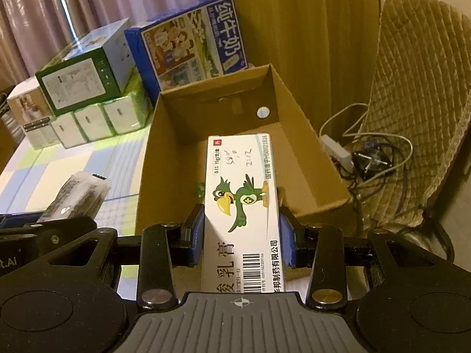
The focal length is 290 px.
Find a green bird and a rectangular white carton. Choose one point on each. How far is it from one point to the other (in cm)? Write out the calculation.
Green bird: pixel (247, 193), depth ≈ 14.2 cm
Rectangular white carton: pixel (241, 239), depth ≈ 12.7 cm
Gap across the image ≈ 1.9 cm
Depth gap = 14.2 - 12.7 = 1.5 cm
Total distance = √(gap across the image² + depth gap²) = √(1.9² + 1.5²) = 2.4 cm
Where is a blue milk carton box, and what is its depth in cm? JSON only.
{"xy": [193, 43], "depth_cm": 67.3}
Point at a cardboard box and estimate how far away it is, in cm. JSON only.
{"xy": [219, 106], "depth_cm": 55.0}
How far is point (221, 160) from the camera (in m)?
0.156
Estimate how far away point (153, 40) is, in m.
0.599
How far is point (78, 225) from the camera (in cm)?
15.7
